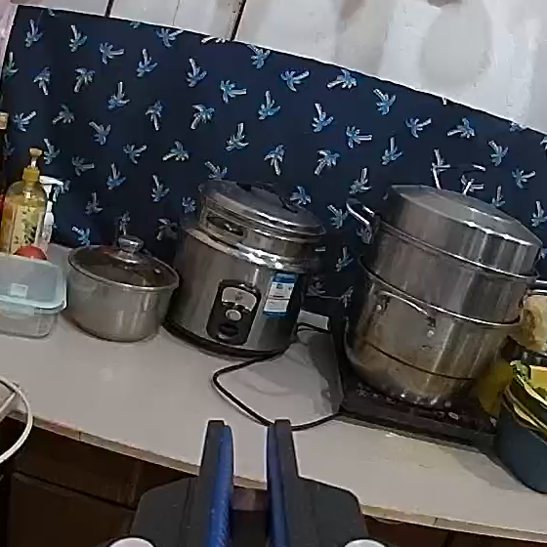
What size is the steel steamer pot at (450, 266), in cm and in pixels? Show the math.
Actual size ≈ 34.1 cm
Edge pixels: (438, 404), (446, 190)
Size in the image = √((446 − 438)² + (404 − 190)²) = 214 px
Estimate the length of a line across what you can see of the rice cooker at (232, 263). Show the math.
Actual size ≈ 22.2 cm
Edge pixels: (180, 246), (305, 288)
Size in the image = √((305 − 180)² + (288 − 246)²) = 132 px
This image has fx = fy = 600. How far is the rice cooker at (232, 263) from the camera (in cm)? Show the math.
Depth = focal length × actual size ÷ size in the image = 600 × 22.2 ÷ 132 = 100.9 cm
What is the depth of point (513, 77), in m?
1.22
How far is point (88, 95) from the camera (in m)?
1.18
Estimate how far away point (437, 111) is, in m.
1.14
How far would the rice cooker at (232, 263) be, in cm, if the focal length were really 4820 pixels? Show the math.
Depth = focal length × actual size ÷ size in the image = 4820 × 22.2 ÷ 132 = 810.6 cm
